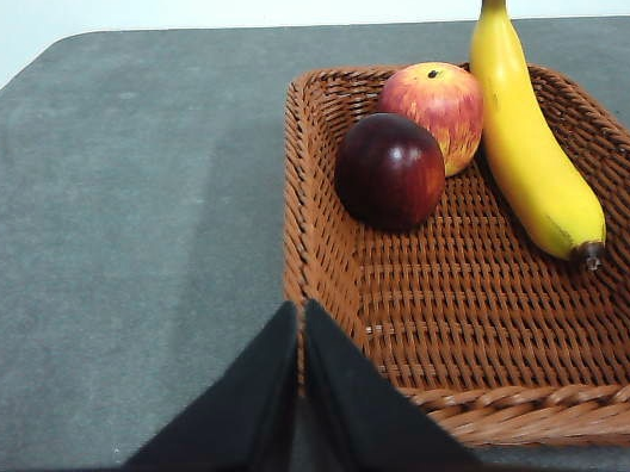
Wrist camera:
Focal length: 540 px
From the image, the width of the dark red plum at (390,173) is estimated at 6.1 centimeters.
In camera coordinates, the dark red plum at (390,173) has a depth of 29.3 centimeters.
